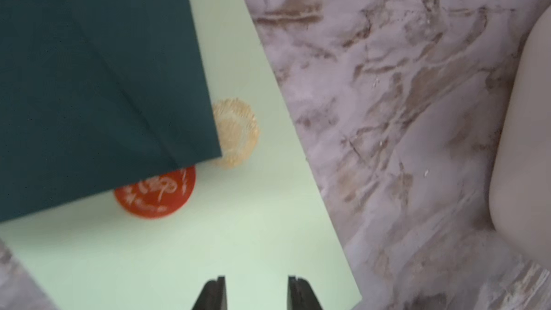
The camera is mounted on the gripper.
Is the gripper located left or right of the red seal located at [156, 192] in the camera view? right
Is the tan seal located at [236, 130] within a 10 cm straight-line reach from the fingertips of the gripper? Answer yes or no. yes
To bring the red seal located at [156, 192] over to the tan seal located at [236, 130], does the robot need to move it down or up in the image? up
Would advancing the gripper 1 cm along its pointing direction carry the fingertips beyond the point level with the red seal located at [156, 192]? Answer yes or no. no
